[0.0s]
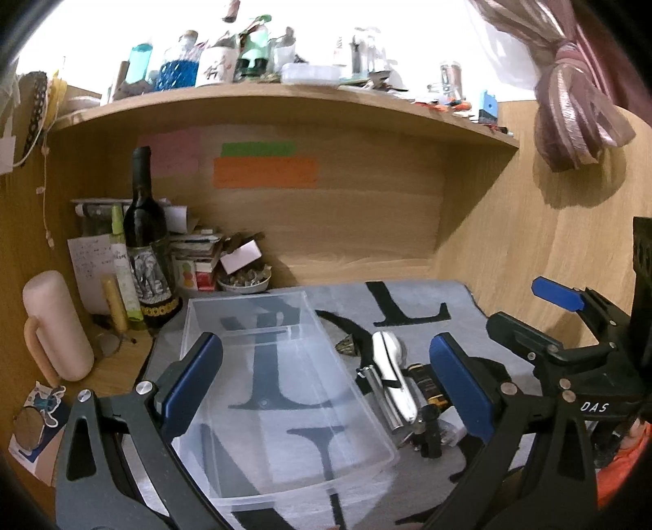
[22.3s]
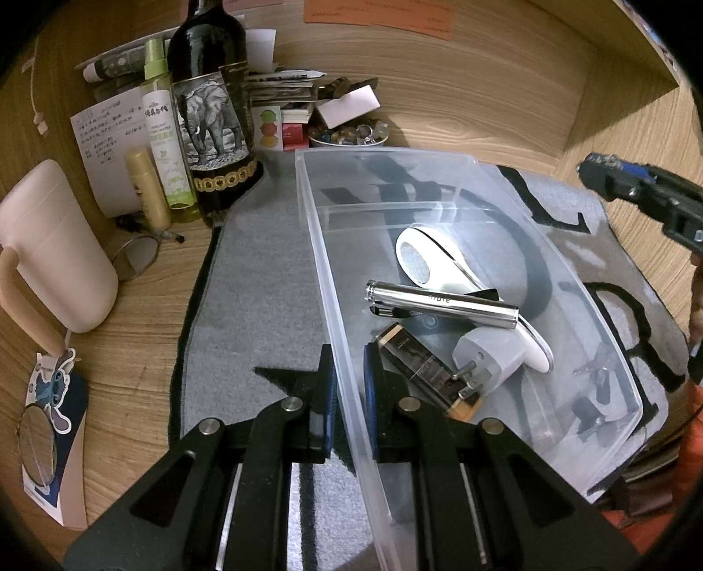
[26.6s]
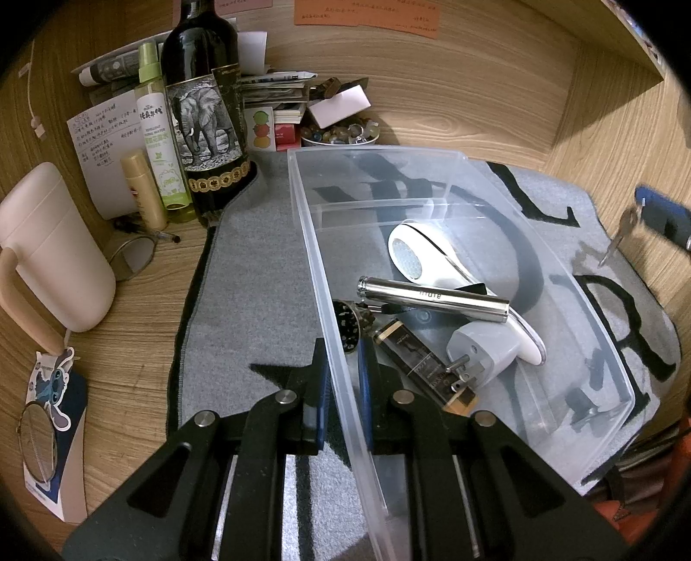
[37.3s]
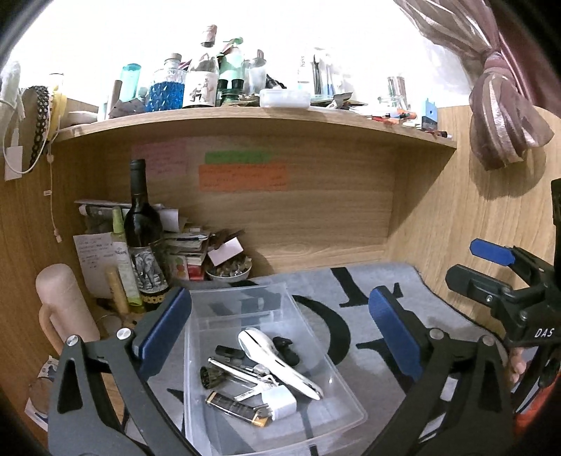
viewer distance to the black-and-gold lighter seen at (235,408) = 19.1cm
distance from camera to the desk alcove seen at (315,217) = 54.7cm
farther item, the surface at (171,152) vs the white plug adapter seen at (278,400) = the surface at (171,152)
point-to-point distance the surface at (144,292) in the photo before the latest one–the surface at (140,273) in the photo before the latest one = 3.0cm
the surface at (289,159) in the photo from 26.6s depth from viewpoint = 18.1cm
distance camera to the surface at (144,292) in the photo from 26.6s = 19.9cm
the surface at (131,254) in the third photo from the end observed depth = 22.8cm
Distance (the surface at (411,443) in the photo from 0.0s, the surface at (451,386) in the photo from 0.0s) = 18.6cm
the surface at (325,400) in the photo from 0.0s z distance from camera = 26.4cm
